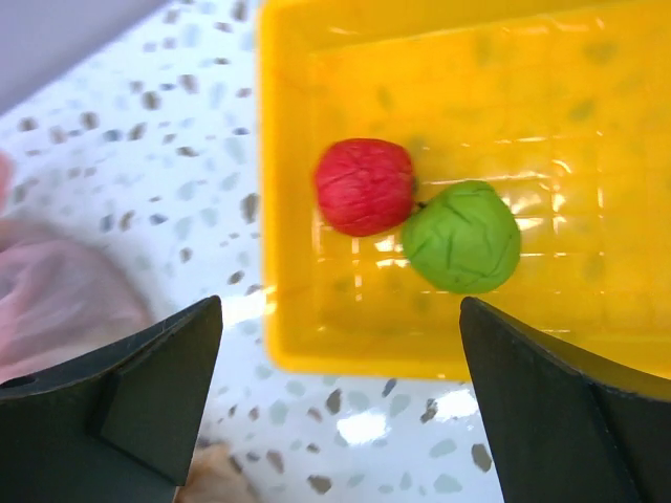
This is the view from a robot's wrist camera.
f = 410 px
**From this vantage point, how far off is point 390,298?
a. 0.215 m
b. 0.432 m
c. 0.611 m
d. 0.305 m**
d. 0.305 m

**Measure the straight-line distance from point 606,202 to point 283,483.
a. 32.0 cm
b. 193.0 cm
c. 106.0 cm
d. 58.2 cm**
a. 32.0 cm

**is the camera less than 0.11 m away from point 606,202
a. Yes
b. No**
b. No

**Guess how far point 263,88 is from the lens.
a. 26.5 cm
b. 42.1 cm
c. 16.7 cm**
a. 26.5 cm

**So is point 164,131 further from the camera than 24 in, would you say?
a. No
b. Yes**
a. No

